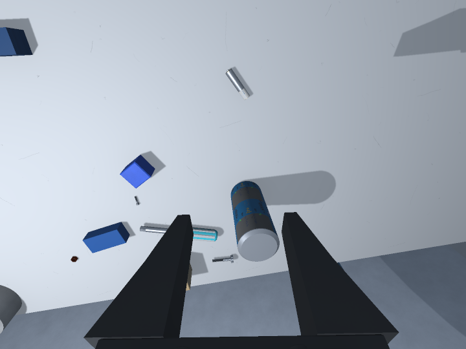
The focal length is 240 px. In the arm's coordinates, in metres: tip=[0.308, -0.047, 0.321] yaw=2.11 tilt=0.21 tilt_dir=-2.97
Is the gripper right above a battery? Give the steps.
Battery: pixel (237, 84)
Going straight down, the gripper lands at: (221, 118)
Offset right in the image ≈ 0.024 m
Offset up in the image ≈ 0.048 m
Image right, in the arm's axes = (cos(yaw), sin(yaw)) = (cos(2.11), sin(2.11)) = (-0.513, 0.858)
Image up, in the arm's axes = (-sin(yaw), cos(yaw)) = (-0.858, -0.513)
Move = offset right · image right + offset up · image up = 0.024 · (-0.513, 0.858) + 0.048 · (-0.858, -0.513) = (-0.053, -0.004) m
New position = tip + move = (0.308, -0.047) + (-0.053, -0.004) = (0.255, -0.051) m
Length of the move = √((-0.053)² + (-0.004)²) = 0.053 m
Lined up (within 0.02 m)? 0.053 ≥ 0.02, so no
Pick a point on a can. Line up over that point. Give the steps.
Can: pixel (253, 223)
Going straight down, the gripper lands at: (221, 118)
Offset right in the image ≈ 0.032 m
Offset up in the image ≈ -0.105 m
Image right, in the arm's axes = (cos(yaw), sin(yaw)) = (cos(2.11), sin(2.11)) = (-0.513, 0.858)
Image up, in the arm's axes = (-sin(yaw), cos(yaw)) = (-0.858, -0.513)
Move = offset right · image right + offset up · image up = 0.032 · (-0.513, 0.858) + (-0.105) · (-0.858, -0.513) = (0.074, 0.081) m
New position = tip + move = (0.308, -0.047) + (0.074, 0.081) = (0.382, 0.034) m
Length of the move = √(0.074² + 0.081²) = 0.110 m
Lined up to begin with (within 0.02 m)? 0.110 ≥ 0.02, so no
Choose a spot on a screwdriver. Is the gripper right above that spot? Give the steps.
Screwdriver: pixel (198, 232)
Going straight down, the gripper lands at: (221, 118)
Offset right in the image ≈ -0.051 m
Offset up in the image ≈ -0.196 m
Image right, in the arm's axes = (cos(yaw), sin(yaw)) = (cos(2.11), sin(2.11)) = (-0.513, 0.858)
Image up, in the arm's axes = (-sin(yaw), cos(yaw)) = (-0.858, -0.513)
Move = offset right · image right + offset up · image up = -0.051 · (-0.513, 0.858) + (-0.196) · (-0.858, -0.513) = (0.194, 0.057) m
New position = tip + move = (0.308, -0.047) + (0.194, 0.057) = (0.502, 0.010) m
Length of the move = √(0.194² + 0.057²) = 0.202 m
Lined up (within 0.02 m)? 0.202 ≥ 0.02, so no
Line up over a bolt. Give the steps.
Bolt: pixel (224, 259)
Going straight down, the gripper lands at: (221, 118)
Offset right in the image ≈ -0.006 m
Offset up in the image ≈ -0.271 m
Image right, in the arm's axes = (cos(yaw), sin(yaw)) = (cos(2.11), sin(2.11)) = (-0.513, 0.858)
Image up, in the arm's axes = (-sin(yaw), cos(yaw)) = (-0.858, -0.513)
Move = offset right · image right + offset up · image up = -0.006 · (-0.513, 0.858) + (-0.271) · (-0.858, -0.513) = (0.236, 0.134) m
New position = tip + move = (0.308, -0.047) + (0.236, 0.134) = (0.544, 0.087) m
Length of the move = √(0.236² + 0.134²) = 0.271 m
Lined up to begin with (within 0.02 m)? 0.271 ≥ 0.02, so no
